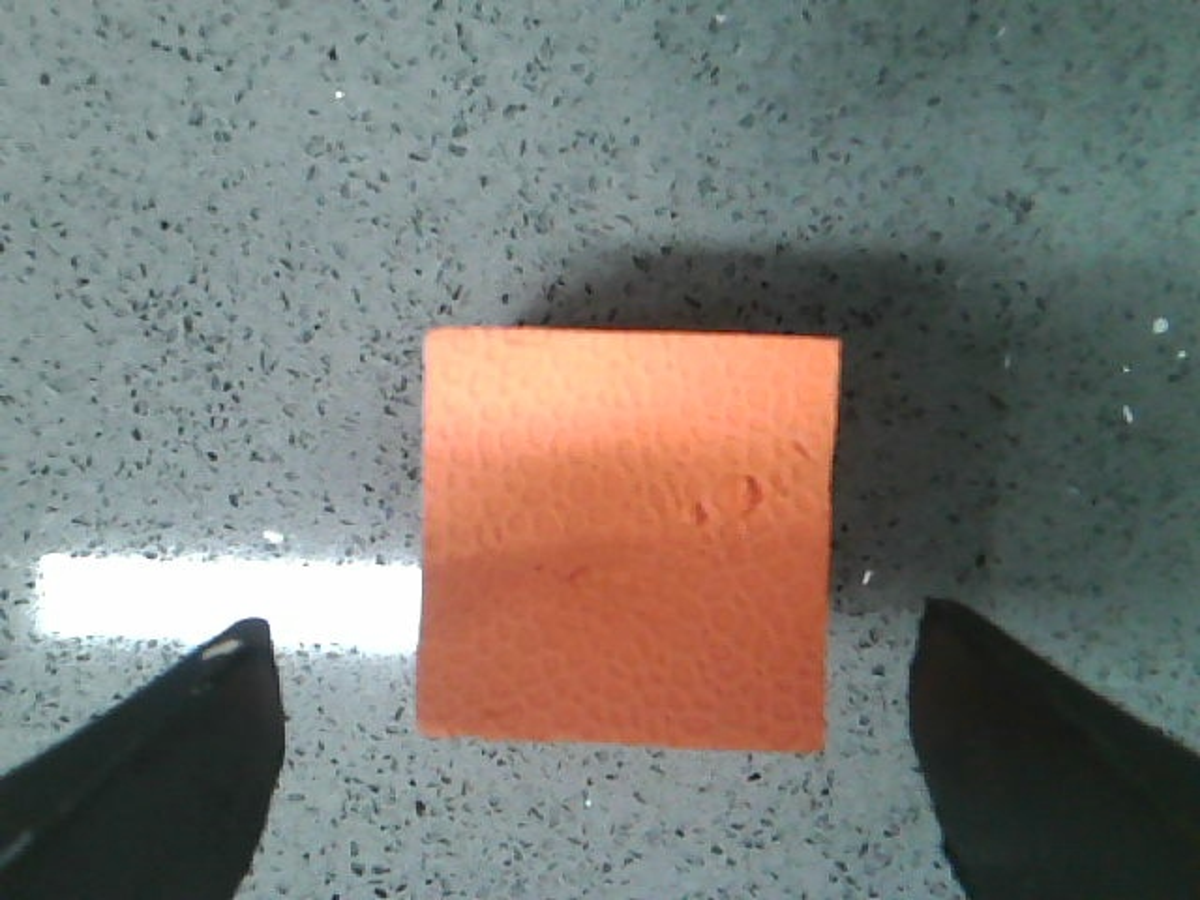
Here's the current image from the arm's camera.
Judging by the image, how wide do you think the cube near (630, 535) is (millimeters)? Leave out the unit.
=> 59
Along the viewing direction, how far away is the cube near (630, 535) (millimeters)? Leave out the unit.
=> 133
